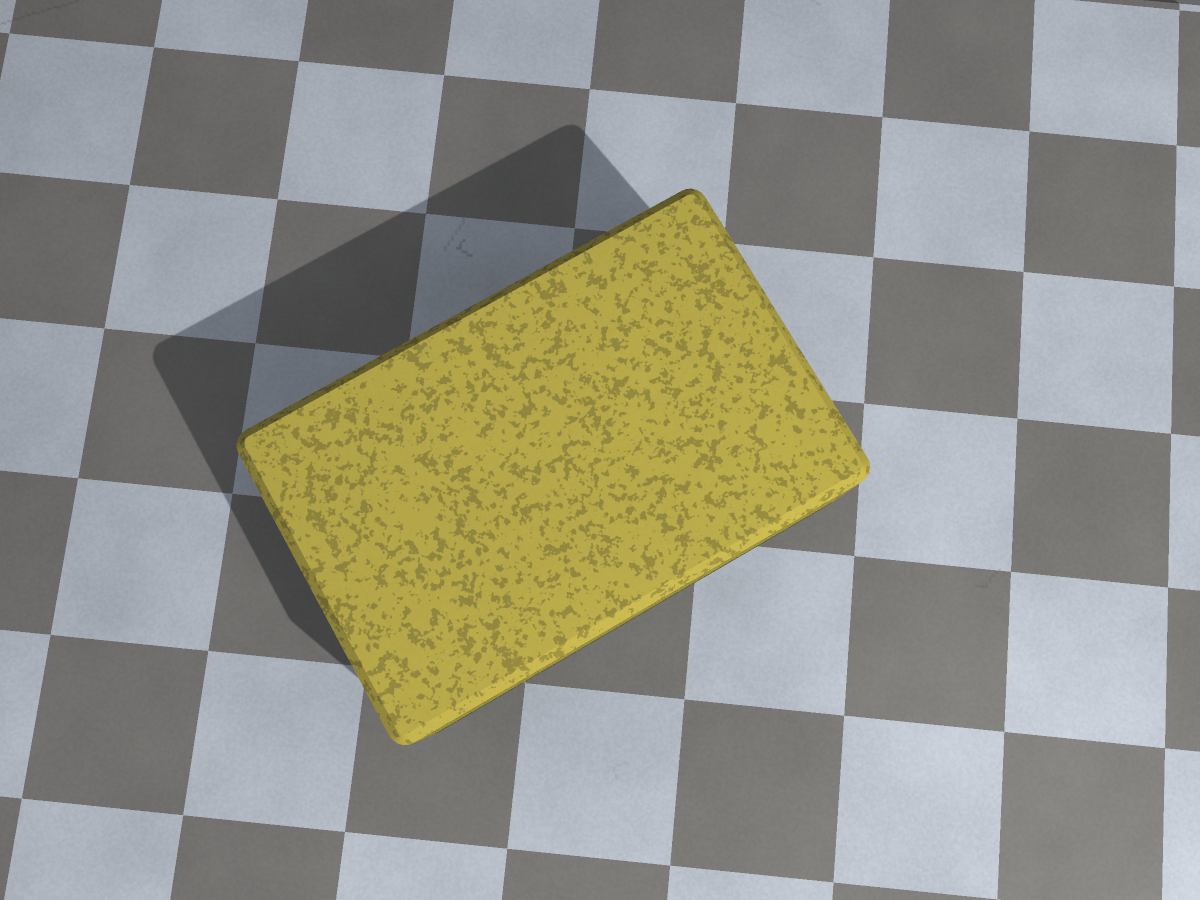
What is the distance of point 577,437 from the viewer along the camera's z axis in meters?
0.235

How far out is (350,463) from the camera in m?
0.234

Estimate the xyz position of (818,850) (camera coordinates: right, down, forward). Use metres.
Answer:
(0.046, 0.084, 0.259)

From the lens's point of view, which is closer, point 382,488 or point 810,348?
point 382,488

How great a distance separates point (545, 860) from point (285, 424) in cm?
10.5

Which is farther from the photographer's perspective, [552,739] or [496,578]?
[552,739]

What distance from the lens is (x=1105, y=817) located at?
26.0cm

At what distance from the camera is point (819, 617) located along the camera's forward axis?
0.267 metres

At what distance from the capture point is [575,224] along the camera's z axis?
282mm

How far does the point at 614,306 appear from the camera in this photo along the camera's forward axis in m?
0.240

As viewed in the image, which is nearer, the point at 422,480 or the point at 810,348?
the point at 422,480

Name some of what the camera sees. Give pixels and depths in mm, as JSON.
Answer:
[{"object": "sponge", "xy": [550, 464], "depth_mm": 234}]

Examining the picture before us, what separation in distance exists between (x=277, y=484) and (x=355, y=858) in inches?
3.27

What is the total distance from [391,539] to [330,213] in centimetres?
9.0

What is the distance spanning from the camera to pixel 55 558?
0.881 ft

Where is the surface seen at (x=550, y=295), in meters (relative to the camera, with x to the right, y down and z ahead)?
(-0.010, -0.030, 0.240)

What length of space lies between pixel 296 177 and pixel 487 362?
8.1 centimetres

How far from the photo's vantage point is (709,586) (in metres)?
0.268
